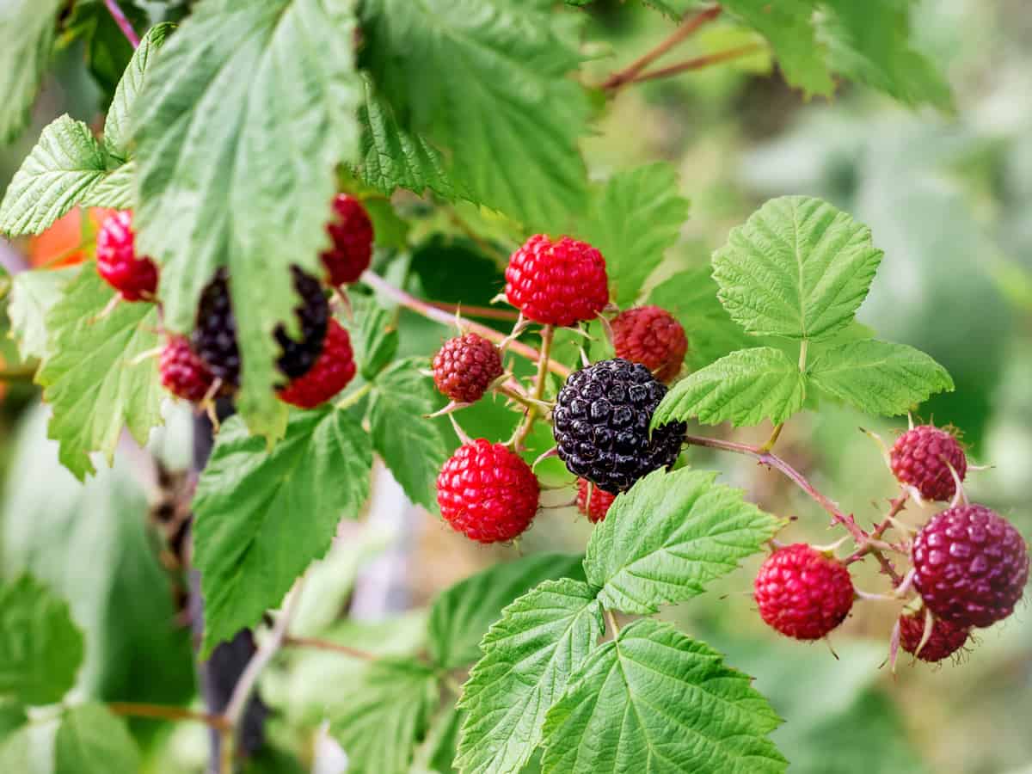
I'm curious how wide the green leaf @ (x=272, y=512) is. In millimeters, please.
18 mm
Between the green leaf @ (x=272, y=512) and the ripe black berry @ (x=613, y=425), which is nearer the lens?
the ripe black berry
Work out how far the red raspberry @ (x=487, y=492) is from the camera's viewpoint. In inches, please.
6.1 in
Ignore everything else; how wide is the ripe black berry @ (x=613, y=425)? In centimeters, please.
1.3 cm
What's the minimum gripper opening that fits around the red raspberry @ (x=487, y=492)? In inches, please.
0.4 in
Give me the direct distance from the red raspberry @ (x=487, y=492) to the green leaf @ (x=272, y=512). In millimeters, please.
33 mm
